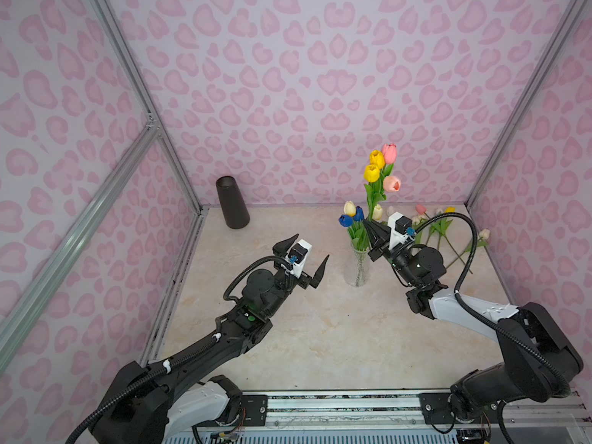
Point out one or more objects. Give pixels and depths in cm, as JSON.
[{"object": "aluminium frame diagonal bar", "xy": [150, 134], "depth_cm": 88.6}, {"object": "black cone vase", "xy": [237, 216], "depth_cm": 111.9}]
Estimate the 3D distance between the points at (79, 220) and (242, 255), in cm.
49.9
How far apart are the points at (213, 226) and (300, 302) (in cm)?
49.5
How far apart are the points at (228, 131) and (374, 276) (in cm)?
71.9
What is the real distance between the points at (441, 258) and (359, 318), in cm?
38.4
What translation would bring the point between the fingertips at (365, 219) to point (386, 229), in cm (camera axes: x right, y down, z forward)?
4.7, 2.8, -4.0
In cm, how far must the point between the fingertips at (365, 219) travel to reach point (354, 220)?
6.9
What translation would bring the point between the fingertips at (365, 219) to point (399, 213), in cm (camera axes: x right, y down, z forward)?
6.5, -1.1, -9.7
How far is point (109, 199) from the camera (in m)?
0.72
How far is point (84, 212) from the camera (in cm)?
67.0
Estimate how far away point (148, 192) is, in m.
0.93
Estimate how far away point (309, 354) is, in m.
0.84
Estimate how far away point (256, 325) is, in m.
0.60
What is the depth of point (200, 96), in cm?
90.5
